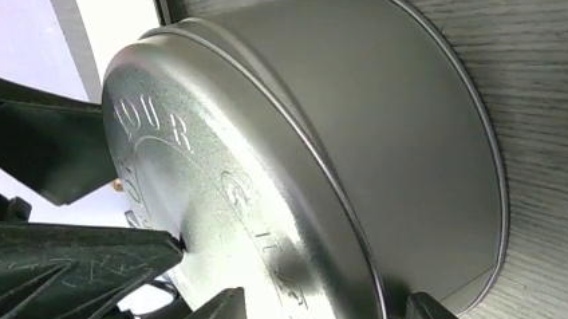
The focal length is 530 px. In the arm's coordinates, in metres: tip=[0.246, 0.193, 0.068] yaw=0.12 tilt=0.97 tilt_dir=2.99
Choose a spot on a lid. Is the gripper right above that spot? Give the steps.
Lid: at (215, 165)
Where the gripper would land: (324, 301)
Gap right in the image ≈ -0.029 m
Gap up in the image ≈ 0.036 m
Image right, in the arm's axes = (cos(yaw), sin(yaw)) = (cos(0.12), sin(0.12)) = (0.993, 0.120)
Image up, in the arm's axes = (-sin(yaw), cos(yaw)) = (-0.120, 0.993)
Move = gap right × image right + gap up × image up = -0.029 × (0.993, 0.120) + 0.036 × (-0.120, 0.993) = (-0.033, 0.032) m
New position = tip + move = (0.246, 0.193) + (-0.033, 0.032) = (0.213, 0.225) m
Length of the move = √((-0.033)² + 0.032²) = 0.046 m
Lined up (within 0.02 m)? 0.046 ≥ 0.02, so no
